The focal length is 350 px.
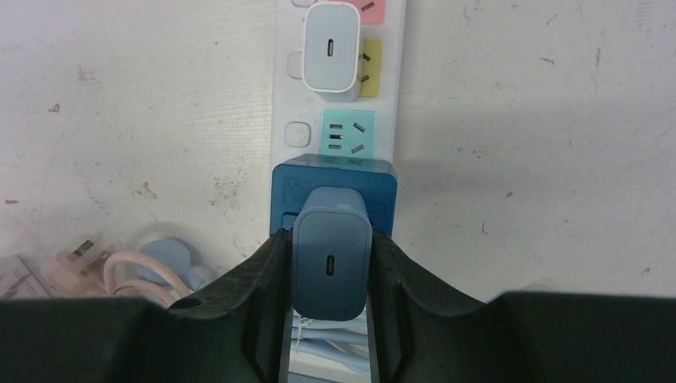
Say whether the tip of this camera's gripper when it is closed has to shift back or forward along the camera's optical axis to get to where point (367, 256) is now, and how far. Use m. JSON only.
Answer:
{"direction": "back", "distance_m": 0.028}

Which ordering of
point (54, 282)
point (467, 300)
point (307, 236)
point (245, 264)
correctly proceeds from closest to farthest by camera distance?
point (467, 300) → point (245, 264) → point (307, 236) → point (54, 282)

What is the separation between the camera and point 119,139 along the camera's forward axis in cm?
26.6

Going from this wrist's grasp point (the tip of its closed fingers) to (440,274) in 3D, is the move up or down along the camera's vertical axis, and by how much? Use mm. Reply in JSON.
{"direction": "down", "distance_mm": 42}

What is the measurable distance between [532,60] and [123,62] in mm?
287

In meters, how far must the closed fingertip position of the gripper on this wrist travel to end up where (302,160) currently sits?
0.047

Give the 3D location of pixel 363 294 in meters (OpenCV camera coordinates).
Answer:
(0.010, 0.037, 0.124)

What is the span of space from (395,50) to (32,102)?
0.928ft

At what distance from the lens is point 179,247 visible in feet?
0.897

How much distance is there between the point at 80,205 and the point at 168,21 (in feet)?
0.536

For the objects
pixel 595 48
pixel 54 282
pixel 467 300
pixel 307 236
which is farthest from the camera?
pixel 54 282

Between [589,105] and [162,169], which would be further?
[162,169]

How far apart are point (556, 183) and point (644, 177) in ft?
0.177

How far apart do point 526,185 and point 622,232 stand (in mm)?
72

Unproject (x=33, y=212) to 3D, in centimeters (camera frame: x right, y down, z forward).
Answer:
(-25.3, 1.8, 28.6)

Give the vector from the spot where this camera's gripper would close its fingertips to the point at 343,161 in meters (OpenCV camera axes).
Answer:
(0.008, -0.034, 0.036)

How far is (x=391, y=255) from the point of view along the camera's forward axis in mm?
105

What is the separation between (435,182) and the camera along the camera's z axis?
0.242 metres

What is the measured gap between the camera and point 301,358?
27.7 centimetres

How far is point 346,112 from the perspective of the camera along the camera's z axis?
212mm

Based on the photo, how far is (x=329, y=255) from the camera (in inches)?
4.78

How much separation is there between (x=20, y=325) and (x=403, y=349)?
2.46 inches

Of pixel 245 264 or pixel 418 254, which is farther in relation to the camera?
pixel 418 254

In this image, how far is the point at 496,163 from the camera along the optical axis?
23.5 centimetres

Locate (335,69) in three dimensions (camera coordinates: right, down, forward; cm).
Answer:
(0.0, -5.9, 16.8)

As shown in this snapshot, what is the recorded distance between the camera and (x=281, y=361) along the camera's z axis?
115mm

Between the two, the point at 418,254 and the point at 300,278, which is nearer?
the point at 300,278
